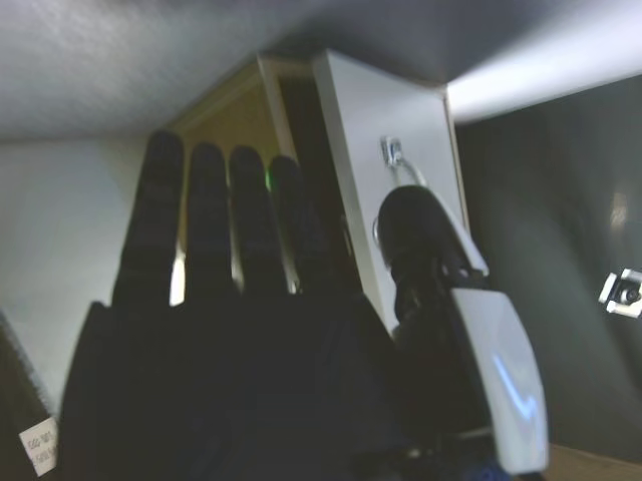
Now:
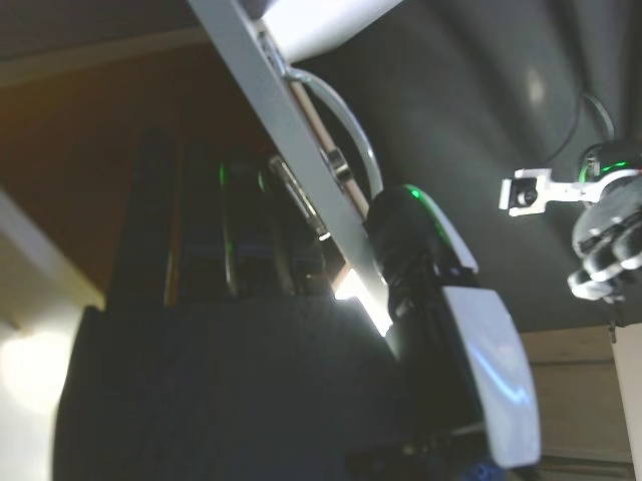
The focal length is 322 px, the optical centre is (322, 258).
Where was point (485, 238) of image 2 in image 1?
[547, 335]
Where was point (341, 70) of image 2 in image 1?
[461, 140]
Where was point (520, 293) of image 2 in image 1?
[565, 401]
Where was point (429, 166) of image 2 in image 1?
[515, 249]
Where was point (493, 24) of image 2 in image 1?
[617, 142]
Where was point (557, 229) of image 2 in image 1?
[624, 350]
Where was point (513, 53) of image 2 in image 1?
[629, 172]
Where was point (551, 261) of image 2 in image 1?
[608, 379]
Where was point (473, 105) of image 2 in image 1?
[576, 207]
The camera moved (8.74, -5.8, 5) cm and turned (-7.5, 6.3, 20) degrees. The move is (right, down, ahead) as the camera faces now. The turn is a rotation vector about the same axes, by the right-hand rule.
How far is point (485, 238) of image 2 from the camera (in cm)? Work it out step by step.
In image 1: (547, 335)
Lens distortion: too large to triangulate
Depth ≈ 89.2 cm
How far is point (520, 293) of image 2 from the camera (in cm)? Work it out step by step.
In image 1: (565, 401)
Lens distortion: too large to triangulate
Depth ≈ 94.7 cm
